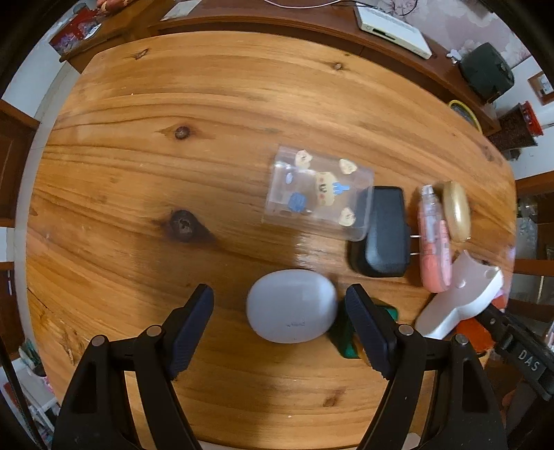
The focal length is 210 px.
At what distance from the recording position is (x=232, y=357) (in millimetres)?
129

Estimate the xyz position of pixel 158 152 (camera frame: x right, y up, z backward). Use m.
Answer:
(-0.087, 0.058, -0.129)

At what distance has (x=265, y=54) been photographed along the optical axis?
138 mm

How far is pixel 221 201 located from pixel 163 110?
9.3 cm

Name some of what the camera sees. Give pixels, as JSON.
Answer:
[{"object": "white holder", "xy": [460, 297]}]

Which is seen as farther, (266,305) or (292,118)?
(292,118)

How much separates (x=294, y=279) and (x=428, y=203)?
11.0cm

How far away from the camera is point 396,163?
0.472 ft

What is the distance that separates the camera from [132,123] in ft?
0.42

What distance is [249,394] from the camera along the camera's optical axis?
0.13 metres

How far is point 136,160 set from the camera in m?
0.13

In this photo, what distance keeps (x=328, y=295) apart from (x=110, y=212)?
0.538 ft

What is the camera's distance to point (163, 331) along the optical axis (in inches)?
2.67

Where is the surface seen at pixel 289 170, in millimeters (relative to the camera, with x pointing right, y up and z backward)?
(6, 32, -109)

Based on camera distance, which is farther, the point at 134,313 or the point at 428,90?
the point at 428,90

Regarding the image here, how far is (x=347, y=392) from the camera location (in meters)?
0.14

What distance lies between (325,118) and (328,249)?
0.10 m
